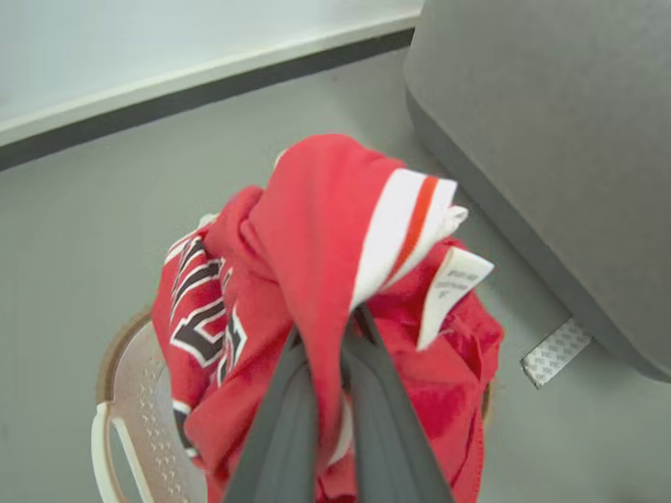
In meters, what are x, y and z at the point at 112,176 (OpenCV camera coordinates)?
(-0.343, -0.116, 0.513)

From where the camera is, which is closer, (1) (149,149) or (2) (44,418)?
(2) (44,418)

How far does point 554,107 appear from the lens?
344 millimetres

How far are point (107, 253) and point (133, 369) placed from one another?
24.9 centimetres

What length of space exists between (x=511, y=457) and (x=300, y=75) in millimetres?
704

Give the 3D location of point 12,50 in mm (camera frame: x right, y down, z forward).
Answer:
(-395, -248, 394)

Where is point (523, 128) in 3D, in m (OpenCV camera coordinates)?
(0.206, -0.135, 0.382)

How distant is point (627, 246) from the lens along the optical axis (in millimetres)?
337

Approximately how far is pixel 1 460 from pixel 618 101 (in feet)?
2.33

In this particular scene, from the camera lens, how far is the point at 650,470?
41.3 centimetres

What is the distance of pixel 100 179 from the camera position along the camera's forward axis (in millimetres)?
508

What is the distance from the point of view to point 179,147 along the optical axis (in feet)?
1.82

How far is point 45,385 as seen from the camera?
0.37 meters

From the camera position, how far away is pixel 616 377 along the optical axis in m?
0.47

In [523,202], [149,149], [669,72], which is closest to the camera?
[669,72]

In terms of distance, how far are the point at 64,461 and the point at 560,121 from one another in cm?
63.3

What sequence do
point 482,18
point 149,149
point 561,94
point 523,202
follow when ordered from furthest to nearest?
point 149,149, point 523,202, point 482,18, point 561,94

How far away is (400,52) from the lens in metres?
0.73

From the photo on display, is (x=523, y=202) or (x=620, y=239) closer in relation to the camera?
(x=620, y=239)

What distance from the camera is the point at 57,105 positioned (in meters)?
0.47

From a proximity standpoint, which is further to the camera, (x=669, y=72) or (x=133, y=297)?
(x=133, y=297)

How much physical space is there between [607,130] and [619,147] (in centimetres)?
1.9

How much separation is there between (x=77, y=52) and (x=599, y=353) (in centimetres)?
83.0
